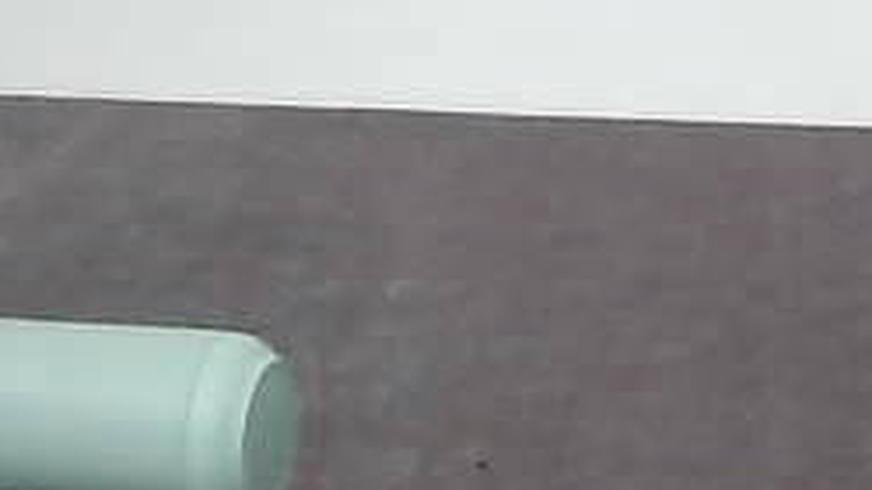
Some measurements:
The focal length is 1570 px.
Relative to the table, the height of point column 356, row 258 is 0 centimeters.
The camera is 24 centimeters above the table.
